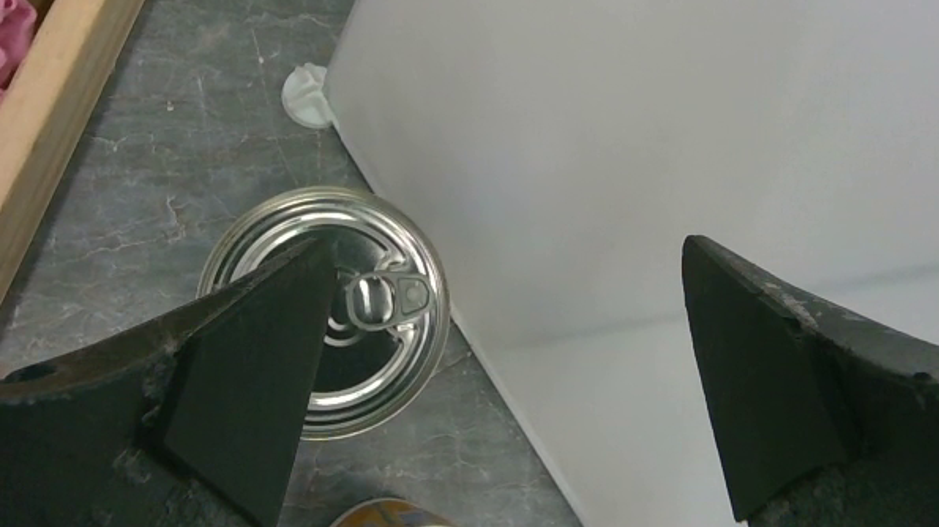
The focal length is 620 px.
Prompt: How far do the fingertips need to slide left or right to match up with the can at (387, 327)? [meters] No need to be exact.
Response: 0.04 m left

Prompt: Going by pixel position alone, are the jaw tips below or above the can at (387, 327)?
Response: above

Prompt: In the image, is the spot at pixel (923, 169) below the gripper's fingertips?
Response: no

